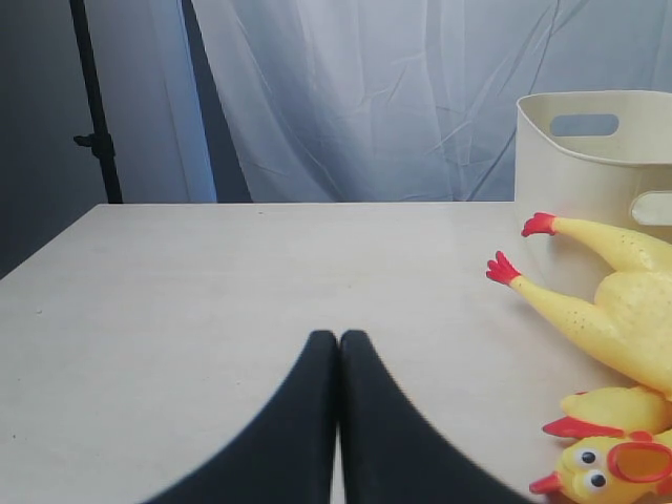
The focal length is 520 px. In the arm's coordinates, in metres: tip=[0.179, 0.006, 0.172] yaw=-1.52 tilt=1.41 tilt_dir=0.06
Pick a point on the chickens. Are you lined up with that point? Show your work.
Chickens: at (609, 316)
Going straight down, the gripper lands: below the picture
Gap right in the picture ≈ 0.172 m
Gap up in the picture ≈ 0.179 m
Picture right, in the arm's axes = (cos(yaw), sin(yaw)) = (cos(-1.52), sin(-1.52)) = (0.051, -0.999)
Picture up, in the arm's axes = (-sin(yaw), cos(yaw)) = (0.999, 0.051)
Move = gap right · picture right + gap up · picture up = 0.172 · (0.051, -0.999) + 0.179 · (0.999, 0.051) = (0.188, -0.163) m
Goal = tip + move = (0.179, 0.006) + (0.188, -0.163) = (0.367, -0.157) m
Length of the move = √(0.188² + (-0.163)²) = 0.249 m
Lined up (within 0.02 m)? 0.249 ≥ 0.02, so no
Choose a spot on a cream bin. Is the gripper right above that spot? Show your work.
Cream bin: at (588, 158)
Going straight down, the gripper lands: below the picture
Gap right in the picture ≈ 0.187 m
Gap up in the picture ≈ 0.281 m
Picture right, in the arm's axes = (cos(yaw), sin(yaw)) = (cos(-1.52), sin(-1.52)) = (0.051, -0.999)
Picture up, in the arm's axes = (-sin(yaw), cos(yaw)) = (0.999, 0.051)
Move = gap right · picture right + gap up · picture up = 0.187 · (0.051, -0.999) + 0.281 · (0.999, 0.051) = (0.290, -0.172) m
Goal = tip + move = (0.179, 0.006) + (0.290, -0.172) = (0.469, -0.166) m
Length of the move = √(0.290² + (-0.172)²) = 0.337 m
Lined up (within 0.02 m)? 0.337 ≥ 0.02, so no
